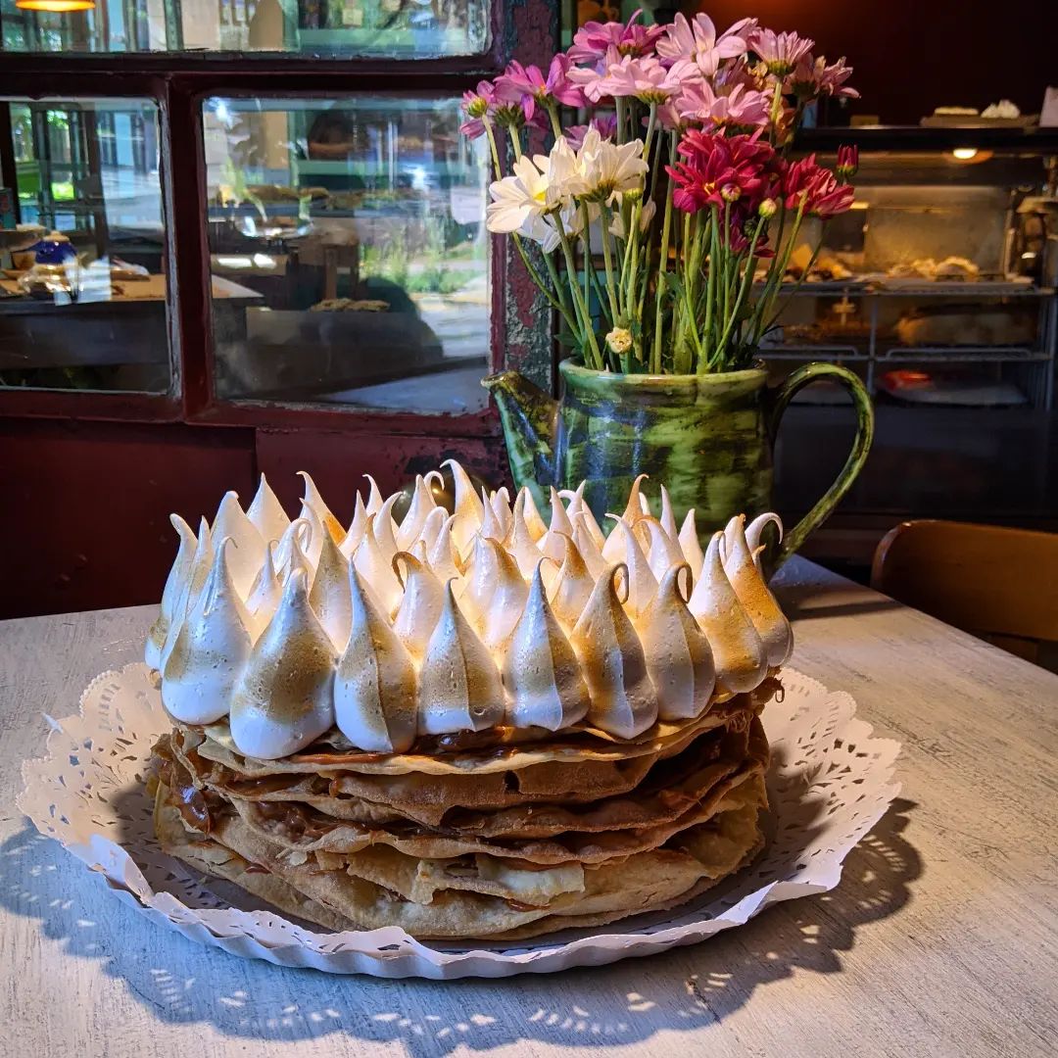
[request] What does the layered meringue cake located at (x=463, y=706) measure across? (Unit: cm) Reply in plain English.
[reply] Looks like 24.0 cm.
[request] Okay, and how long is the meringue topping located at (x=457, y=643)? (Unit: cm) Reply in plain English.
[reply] I'd put the meringue topping located at (x=457, y=643) at 25.8 cm.
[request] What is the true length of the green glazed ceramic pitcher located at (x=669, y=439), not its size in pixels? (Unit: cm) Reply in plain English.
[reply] 20.7 cm or so.
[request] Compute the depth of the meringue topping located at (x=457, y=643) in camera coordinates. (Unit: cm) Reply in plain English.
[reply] That's 72.4 cm.
